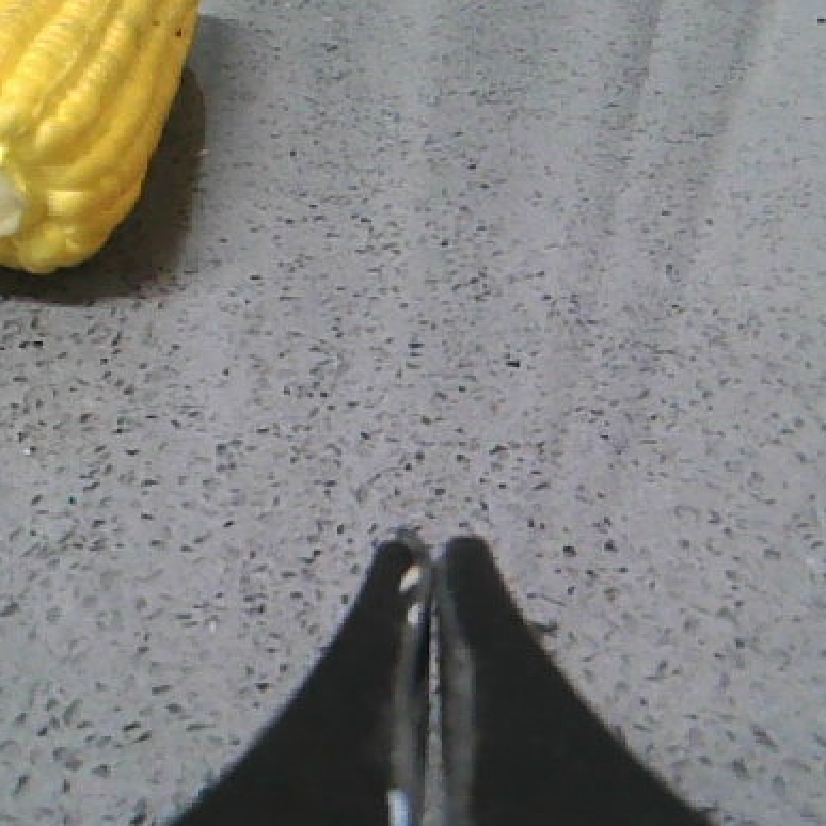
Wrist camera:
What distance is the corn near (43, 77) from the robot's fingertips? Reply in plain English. The distance separating the corn near (43, 77) from the fingertips is 0.133 m.
